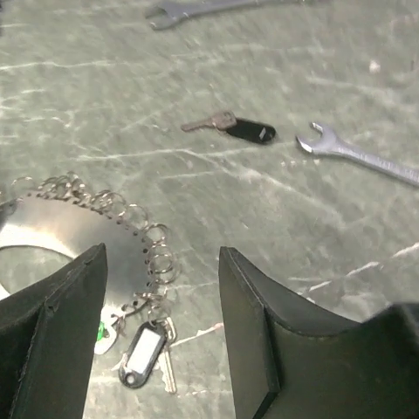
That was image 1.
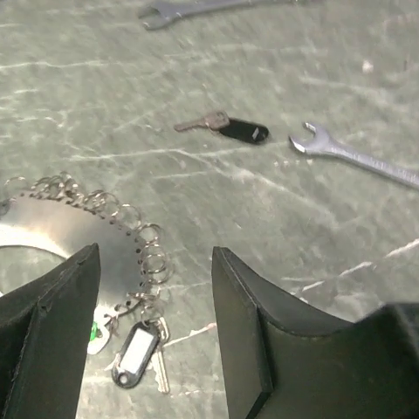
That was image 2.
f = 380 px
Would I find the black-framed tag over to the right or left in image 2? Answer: left
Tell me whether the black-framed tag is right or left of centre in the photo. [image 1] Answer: left
